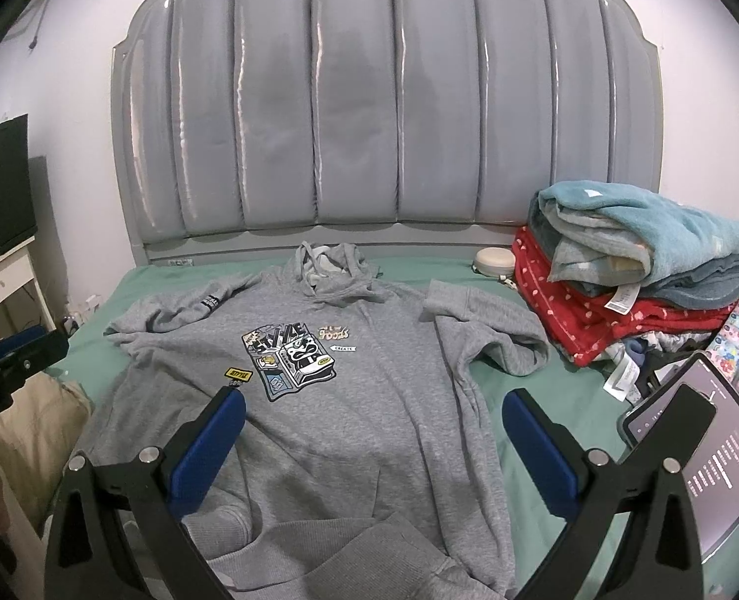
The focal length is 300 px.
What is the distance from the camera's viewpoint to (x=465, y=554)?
0.17 metres

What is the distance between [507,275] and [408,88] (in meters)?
0.41

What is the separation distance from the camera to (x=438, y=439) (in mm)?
289

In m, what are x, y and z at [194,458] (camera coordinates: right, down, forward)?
(-0.050, 0.045, 0.069)

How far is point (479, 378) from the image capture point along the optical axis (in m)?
0.38

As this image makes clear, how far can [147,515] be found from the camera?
1.65 inches

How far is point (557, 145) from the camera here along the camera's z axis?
0.49m

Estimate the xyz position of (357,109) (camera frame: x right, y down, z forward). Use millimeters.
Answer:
(-22, -357, 494)

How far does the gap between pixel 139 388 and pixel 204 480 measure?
0.37 metres

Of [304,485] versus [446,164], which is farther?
[446,164]

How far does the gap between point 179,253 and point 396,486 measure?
0.71 meters

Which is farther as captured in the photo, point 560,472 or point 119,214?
point 119,214

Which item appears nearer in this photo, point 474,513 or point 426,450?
point 474,513

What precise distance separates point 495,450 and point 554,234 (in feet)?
1.31

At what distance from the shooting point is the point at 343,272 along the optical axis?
52.4cm

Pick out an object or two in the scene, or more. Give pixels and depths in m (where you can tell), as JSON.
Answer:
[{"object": "grey hoodie", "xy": [367, 397], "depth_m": 0.343}, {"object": "tablet", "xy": [713, 466]}, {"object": "small round white case", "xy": [493, 261], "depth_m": 0.581}, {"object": "printed graphic", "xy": [291, 355], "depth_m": 0.408}, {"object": "green bed sheet", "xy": [550, 397], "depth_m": 0.338}]

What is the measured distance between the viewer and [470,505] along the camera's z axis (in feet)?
0.71

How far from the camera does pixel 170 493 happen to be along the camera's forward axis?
55mm
